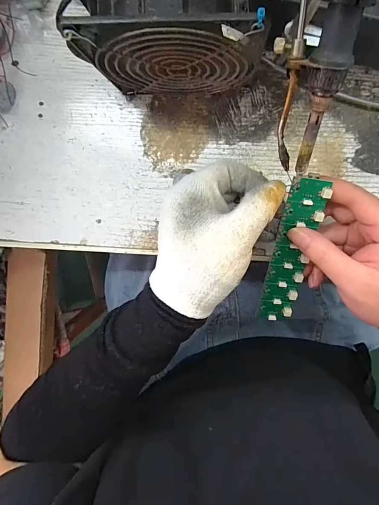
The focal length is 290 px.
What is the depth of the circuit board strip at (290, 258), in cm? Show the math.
Edge pixels: (313, 176), (270, 320)
Real size ≈ 12.6 cm
Size in pixels = √((313 − 270)² + (320 − 176)²) = 150 px
Depth = focal length × real size / size in pixels = 290 × 12.6 / 150 = 24.4 cm
